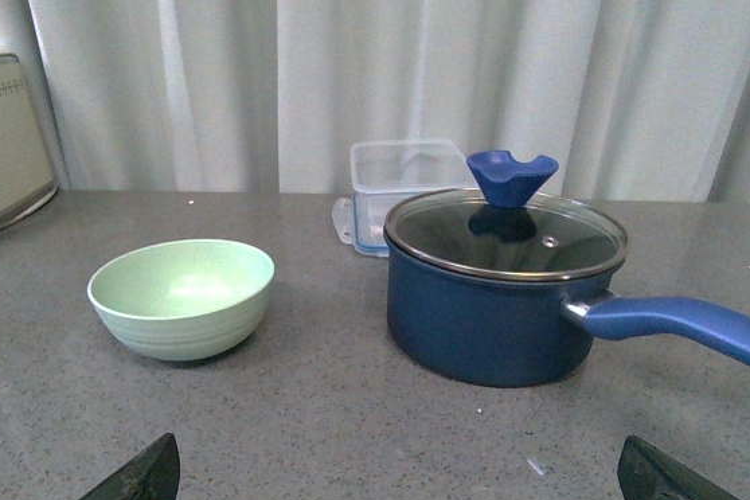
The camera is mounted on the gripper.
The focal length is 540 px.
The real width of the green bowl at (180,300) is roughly 0.121 meters.
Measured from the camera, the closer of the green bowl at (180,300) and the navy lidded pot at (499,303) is the navy lidded pot.
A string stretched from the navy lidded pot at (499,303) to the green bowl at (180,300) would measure 0.260 meters.
